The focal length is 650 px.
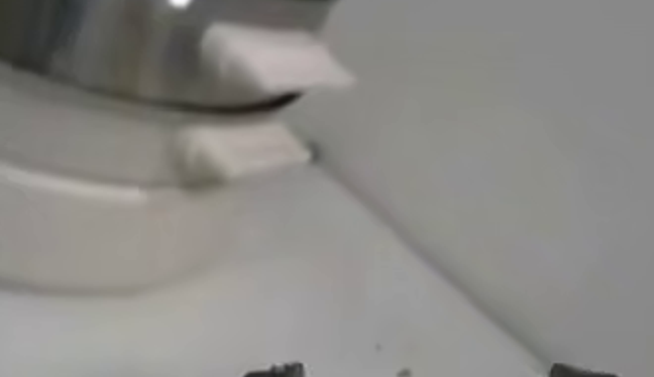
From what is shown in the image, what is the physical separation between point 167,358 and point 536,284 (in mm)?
350

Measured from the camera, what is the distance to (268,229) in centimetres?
52.3

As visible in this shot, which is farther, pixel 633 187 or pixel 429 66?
pixel 429 66

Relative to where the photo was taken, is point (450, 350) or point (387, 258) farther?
point (387, 258)

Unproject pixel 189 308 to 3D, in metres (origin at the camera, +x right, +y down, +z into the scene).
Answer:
(-0.088, 0.078, 0.428)

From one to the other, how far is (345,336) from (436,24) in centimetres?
34.1

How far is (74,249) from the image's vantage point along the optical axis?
394 mm

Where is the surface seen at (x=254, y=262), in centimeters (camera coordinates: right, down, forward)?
(-5.2, 5.5, 48.4)

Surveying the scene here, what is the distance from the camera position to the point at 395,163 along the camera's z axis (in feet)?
2.28

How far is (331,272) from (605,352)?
258mm

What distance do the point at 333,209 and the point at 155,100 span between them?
24.3 centimetres

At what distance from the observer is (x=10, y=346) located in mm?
360

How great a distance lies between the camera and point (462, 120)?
2.087 feet

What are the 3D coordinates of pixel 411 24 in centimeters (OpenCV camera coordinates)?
(8.9, -16.9, 67.7)

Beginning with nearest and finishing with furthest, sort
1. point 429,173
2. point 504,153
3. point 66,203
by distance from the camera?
point 66,203
point 504,153
point 429,173

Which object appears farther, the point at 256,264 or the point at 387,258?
the point at 387,258

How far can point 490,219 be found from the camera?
0.62m

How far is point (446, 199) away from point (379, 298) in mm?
178

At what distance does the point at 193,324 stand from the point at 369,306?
0.466 feet

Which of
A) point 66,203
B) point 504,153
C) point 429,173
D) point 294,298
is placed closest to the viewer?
point 66,203

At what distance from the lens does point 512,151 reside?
60.4 cm

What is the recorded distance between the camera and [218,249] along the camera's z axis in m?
0.47

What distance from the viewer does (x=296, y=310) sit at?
0.47 meters
